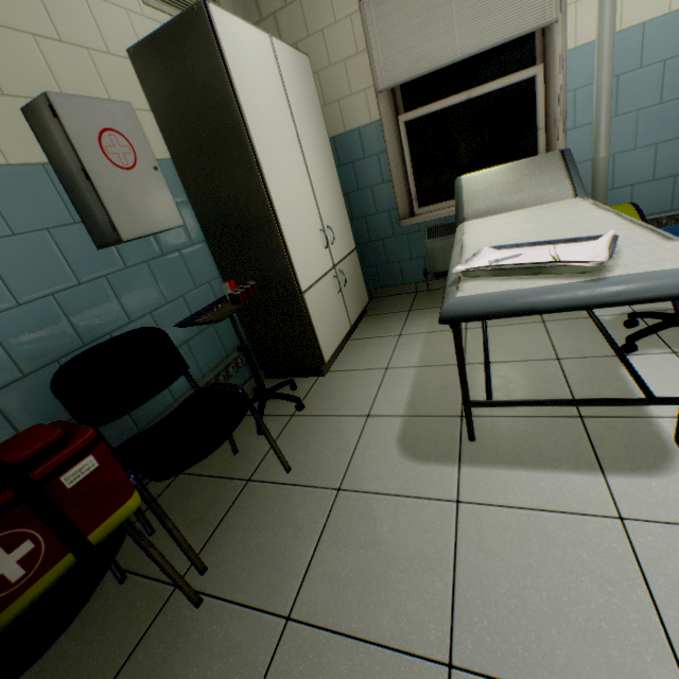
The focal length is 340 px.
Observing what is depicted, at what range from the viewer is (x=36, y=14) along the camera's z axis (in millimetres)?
1477

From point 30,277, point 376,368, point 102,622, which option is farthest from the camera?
point 376,368

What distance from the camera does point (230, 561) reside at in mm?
1328

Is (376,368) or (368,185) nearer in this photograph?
(376,368)

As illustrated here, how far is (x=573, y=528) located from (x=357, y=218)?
3.00 m

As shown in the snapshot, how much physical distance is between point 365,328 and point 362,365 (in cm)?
67

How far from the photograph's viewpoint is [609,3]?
2191mm

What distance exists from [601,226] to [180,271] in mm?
2171

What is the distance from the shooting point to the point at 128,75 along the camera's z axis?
185 cm

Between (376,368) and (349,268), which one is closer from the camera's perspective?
(376,368)

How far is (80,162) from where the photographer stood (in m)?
1.42

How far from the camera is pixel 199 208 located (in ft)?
6.97

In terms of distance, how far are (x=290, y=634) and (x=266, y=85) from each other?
262 cm

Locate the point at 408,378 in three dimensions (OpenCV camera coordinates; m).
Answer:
(0.44, 0.24, 2.15)

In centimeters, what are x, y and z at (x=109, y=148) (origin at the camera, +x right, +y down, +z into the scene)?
(-103, -86, 152)

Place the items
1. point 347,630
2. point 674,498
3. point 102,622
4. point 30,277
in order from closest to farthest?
point 347,630, point 674,498, point 102,622, point 30,277

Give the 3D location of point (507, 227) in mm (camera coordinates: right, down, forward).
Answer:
(946, -630, 1910)

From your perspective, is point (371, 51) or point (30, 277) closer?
point (30, 277)

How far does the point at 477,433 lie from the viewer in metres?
1.58

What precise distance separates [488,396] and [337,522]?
2.69ft

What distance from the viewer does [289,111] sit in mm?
2227

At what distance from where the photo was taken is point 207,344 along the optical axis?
219cm

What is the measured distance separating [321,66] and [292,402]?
9.31 ft
